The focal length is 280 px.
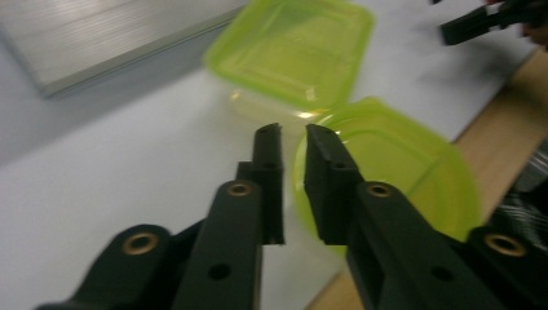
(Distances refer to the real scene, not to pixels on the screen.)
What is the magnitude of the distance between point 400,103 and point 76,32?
1.013ft

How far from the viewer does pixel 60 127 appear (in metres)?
0.216

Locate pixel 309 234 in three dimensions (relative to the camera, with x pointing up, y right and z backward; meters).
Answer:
(-0.056, 0.025, -0.197)

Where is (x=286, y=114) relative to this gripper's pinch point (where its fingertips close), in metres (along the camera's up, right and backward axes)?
(0.039, 0.001, -0.139)

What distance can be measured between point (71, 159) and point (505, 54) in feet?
1.570

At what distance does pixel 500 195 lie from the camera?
25.3cm

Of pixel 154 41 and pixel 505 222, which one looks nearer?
pixel 154 41

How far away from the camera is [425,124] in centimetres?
26.5

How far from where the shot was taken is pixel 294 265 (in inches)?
7.28

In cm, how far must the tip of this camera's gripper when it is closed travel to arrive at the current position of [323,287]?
11.0

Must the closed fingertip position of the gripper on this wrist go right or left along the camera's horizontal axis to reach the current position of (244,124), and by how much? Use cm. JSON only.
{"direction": "left", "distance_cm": 3.5}

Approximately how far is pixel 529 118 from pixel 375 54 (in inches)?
7.29

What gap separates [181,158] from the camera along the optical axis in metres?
0.216

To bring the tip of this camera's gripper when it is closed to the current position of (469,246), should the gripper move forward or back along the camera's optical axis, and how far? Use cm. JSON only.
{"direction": "back", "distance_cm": 4.8}

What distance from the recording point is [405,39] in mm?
334

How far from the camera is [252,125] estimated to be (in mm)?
240

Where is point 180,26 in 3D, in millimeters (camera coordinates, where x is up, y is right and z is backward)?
(125, -91, -271)

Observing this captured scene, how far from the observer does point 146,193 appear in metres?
0.198

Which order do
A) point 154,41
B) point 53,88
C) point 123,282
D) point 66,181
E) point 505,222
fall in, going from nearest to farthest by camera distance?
point 123,282, point 66,181, point 53,88, point 154,41, point 505,222

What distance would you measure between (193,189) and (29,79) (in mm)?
178

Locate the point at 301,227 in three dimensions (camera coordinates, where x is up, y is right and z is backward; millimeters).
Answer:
(-52, 20, -199)

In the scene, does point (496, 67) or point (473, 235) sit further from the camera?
point (496, 67)

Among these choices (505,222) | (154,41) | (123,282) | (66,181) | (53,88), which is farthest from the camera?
(505,222)

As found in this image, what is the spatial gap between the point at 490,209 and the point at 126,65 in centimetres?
34.9

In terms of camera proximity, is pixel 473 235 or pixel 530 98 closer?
pixel 473 235

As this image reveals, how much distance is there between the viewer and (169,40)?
0.267 meters

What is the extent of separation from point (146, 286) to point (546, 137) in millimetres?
404
